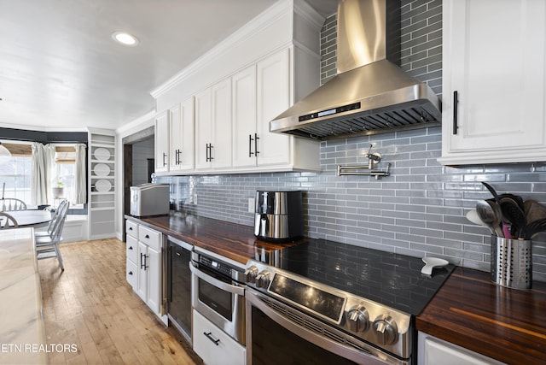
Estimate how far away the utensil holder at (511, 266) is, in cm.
104.4
